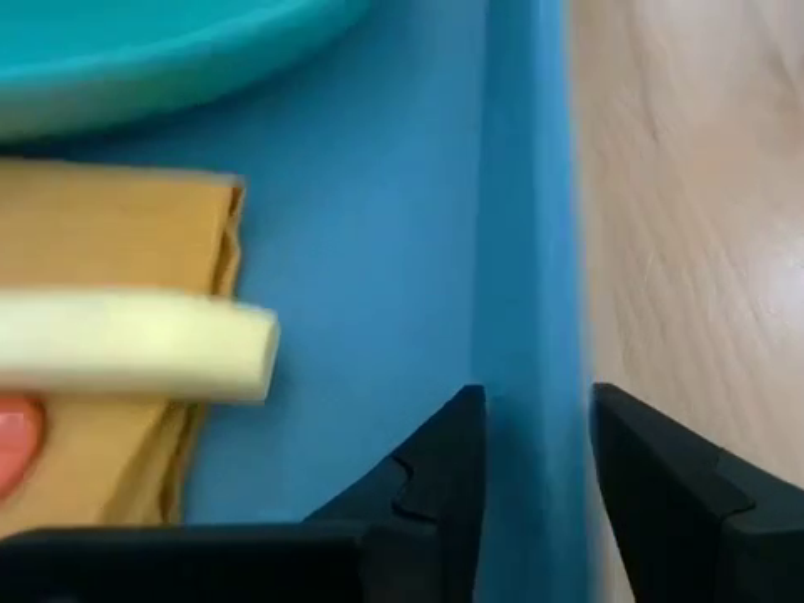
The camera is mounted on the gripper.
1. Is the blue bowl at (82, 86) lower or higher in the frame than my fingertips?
The blue bowl at (82, 86) is higher in the frame.
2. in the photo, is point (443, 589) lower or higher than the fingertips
Point (443, 589) is lower in the photo.
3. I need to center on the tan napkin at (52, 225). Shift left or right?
Looks like left.
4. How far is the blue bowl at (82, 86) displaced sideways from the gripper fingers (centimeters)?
Should be 9.2 cm left.
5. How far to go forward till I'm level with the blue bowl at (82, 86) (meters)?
Close to 0.021 m.
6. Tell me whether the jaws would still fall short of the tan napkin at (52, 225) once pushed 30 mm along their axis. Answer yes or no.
no
